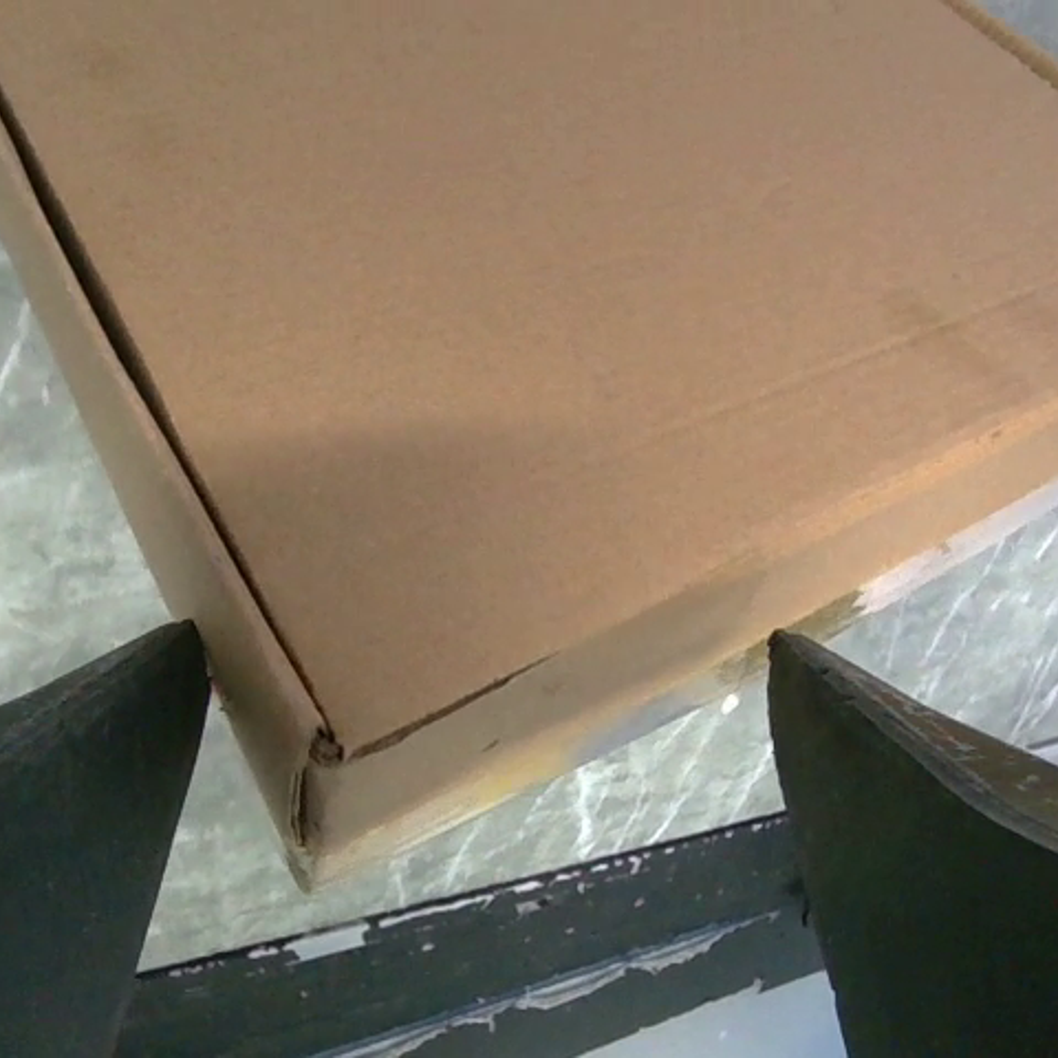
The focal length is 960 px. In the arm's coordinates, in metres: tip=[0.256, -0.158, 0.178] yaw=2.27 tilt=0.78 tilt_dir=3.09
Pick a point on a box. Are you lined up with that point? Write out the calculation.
Box: pixel (585, 314)
Going straight down, the gripper lands at: (487, 646)
Error right in the picture ≈ 0.027 m
Error up in the picture ≈ 0.049 m
Picture right, in the arm's axes = (cos(yaw), sin(yaw)) = (cos(2.27), sin(2.27)) = (-0.644, 0.765)
Picture up, in the arm's axes = (-sin(yaw), cos(yaw)) = (-0.765, -0.644)
Move = error right · picture right + error up · picture up = 0.027 · (-0.644, 0.765) + 0.049 · (-0.765, -0.644) = (-0.055, -0.011) m
New position = tip + move = (0.256, -0.158) + (-0.055, -0.011) = (0.201, -0.169) m
Length of the move = √((-0.055)² + (-0.011)²) = 0.056 m
Lined up (within 0.02 m)? 0.056 ≥ 0.02, so no
